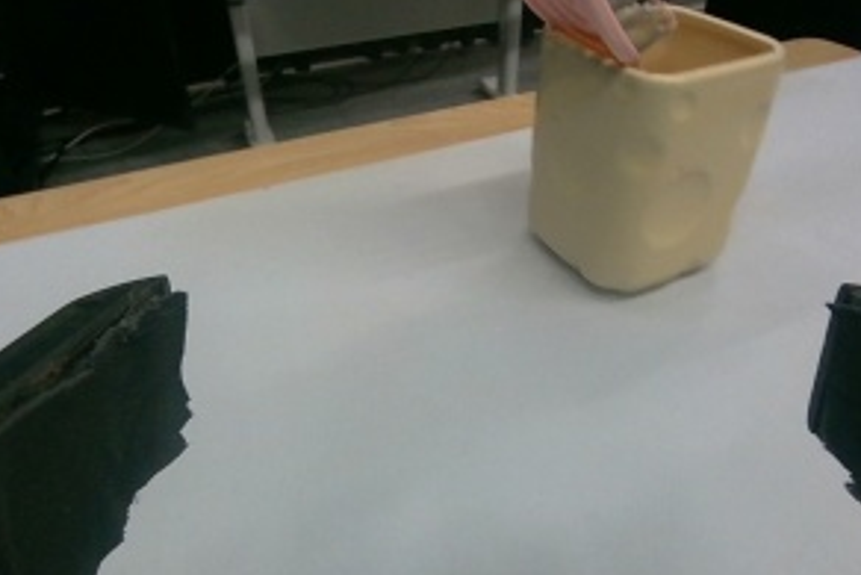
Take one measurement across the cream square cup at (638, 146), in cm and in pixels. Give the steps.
True size ≈ 9.8 cm
Endpoints: (537, 117), (746, 177)
Size in the image = √((746 − 537)² + (177 − 117)²) = 217 px
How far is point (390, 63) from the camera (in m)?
2.24
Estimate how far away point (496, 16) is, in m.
1.83
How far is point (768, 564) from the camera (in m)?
0.21
